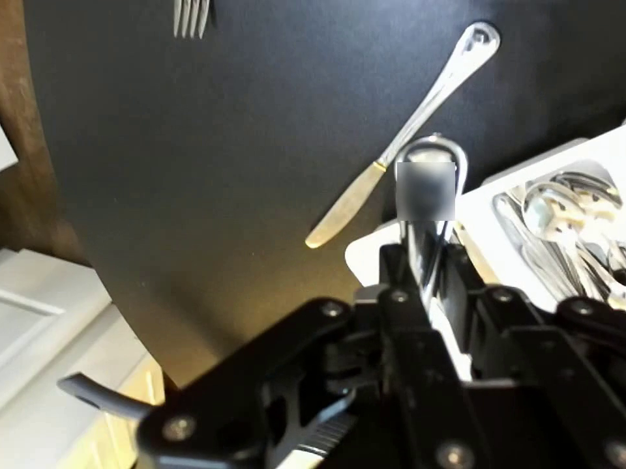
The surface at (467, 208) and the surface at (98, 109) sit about 32 cm from each other.
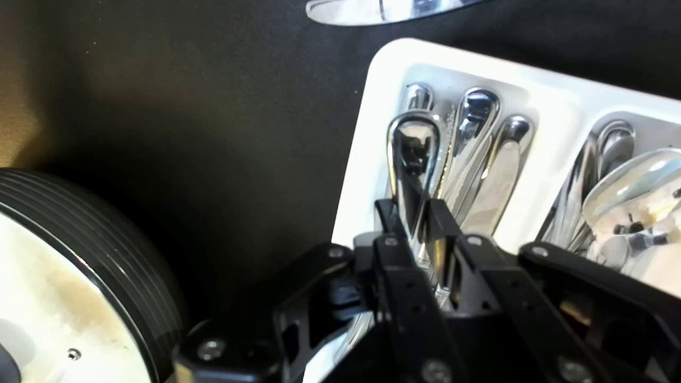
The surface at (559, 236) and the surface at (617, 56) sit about 10 cm from each other.
